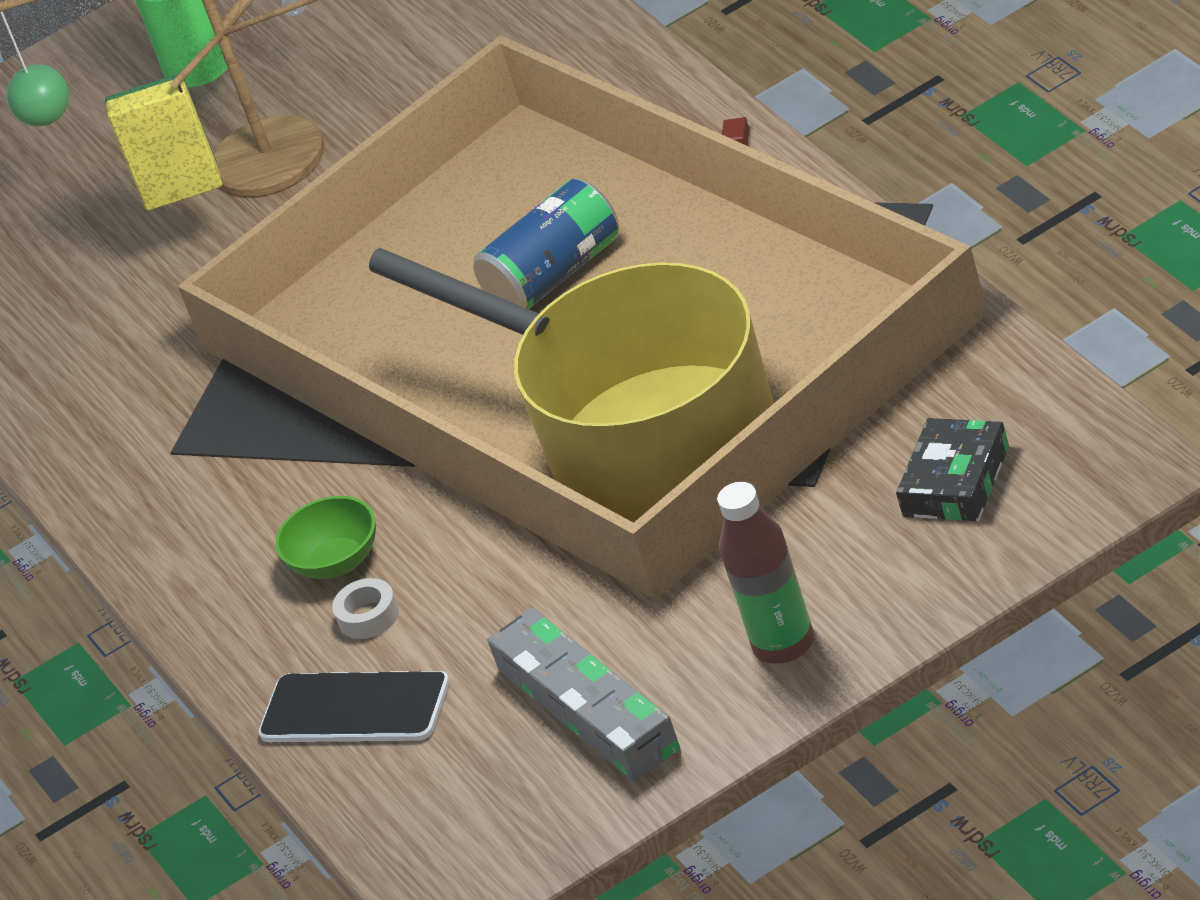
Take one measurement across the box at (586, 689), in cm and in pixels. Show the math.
Actual span ≈ 5.5 cm
Endpoints: (561, 720), (606, 666)
Span in pixels = √((606 - 561)² + (720 - 666)²) = 70 px
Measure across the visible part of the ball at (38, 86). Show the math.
Actual span ≈ 5.6 cm
Endpoints: (38, 64), (38, 126)
Span in pixels = 126 - 64 = 62 px
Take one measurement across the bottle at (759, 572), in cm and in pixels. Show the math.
Actual span ≈ 5.0 cm
Endpoints: (730, 582), (791, 562)
Span in pixels = √((791 - 730)² + (582 - 562)²) = 64 px
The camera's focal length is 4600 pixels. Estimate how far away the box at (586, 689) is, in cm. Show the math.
Depth = focal length × actual span / span in pixels = 4600 × 5.5 / 70 = 361.4 cm
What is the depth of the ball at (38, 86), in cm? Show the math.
Depth = focal length × actual span / span in pixels = 4600 × 5.6 / 62 = 415.5 cm
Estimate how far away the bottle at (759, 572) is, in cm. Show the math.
Depth = focal length × actual span / span in pixels = 4600 × 5.0 / 64 = 359.4 cm
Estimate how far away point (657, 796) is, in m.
3.547
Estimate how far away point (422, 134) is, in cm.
418.2
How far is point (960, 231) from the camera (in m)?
5.336
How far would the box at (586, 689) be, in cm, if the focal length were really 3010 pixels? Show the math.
Depth = focal length × actual span / span in pixels = 3010 × 5.5 / 70 = 236.5 cm
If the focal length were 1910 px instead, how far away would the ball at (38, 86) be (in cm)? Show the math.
Depth = focal length × actual span / span in pixels = 1910 × 5.6 / 62 = 172.5 cm
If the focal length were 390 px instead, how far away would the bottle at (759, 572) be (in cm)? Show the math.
Depth = focal length × actual span / span in pixels = 390 × 5.0 / 64 = 30.5 cm
